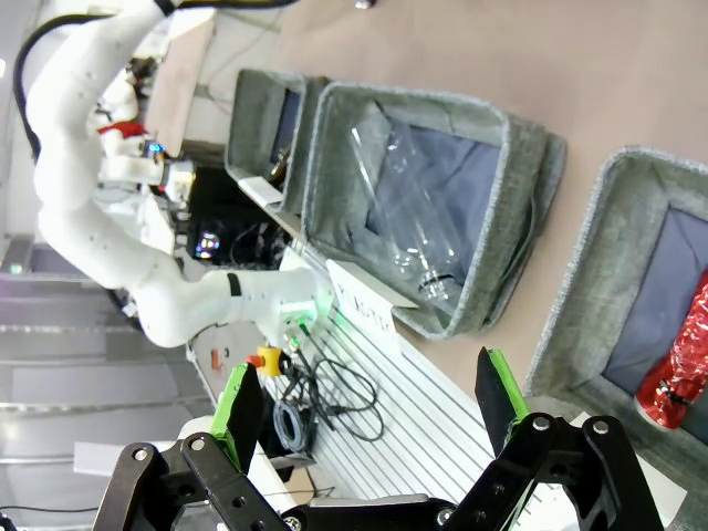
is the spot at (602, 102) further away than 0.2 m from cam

Yep

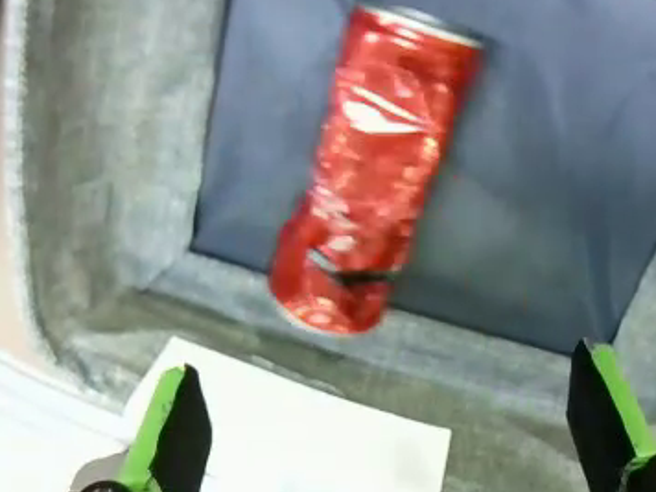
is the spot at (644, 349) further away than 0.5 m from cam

Nope

